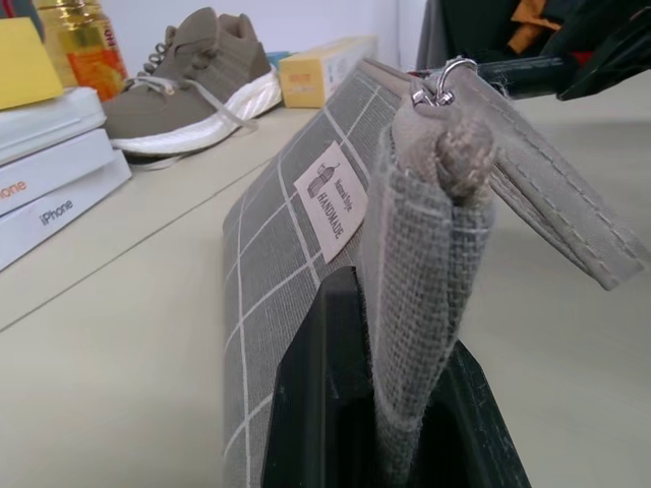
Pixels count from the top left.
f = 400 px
Q1. Between the spot at (1, 93) and the spot at (164, 60), what's the distance? Give it in centimetres.
A1. 19.4 cm.

Q2. The spot at (208, 115) or the spot at (301, 250), farther from camera?
A2. The spot at (208, 115).

Q3. Could you estimate how far the spot at (1, 93) is from the camera? Give it in centimetres.
A3. 24.9 cm.

Q4. Pick the farther one: the spot at (193, 323) or the spot at (164, 60).
A4. The spot at (164, 60).

Q5. How far away from the viewer does the spot at (263, 173) sit? Give it in centimetres.
A5. 20.7 cm.

Q6. Could you estimate how far the spot at (41, 160) is from the camera? Give it in centimetres.
A6. 26.6 cm.

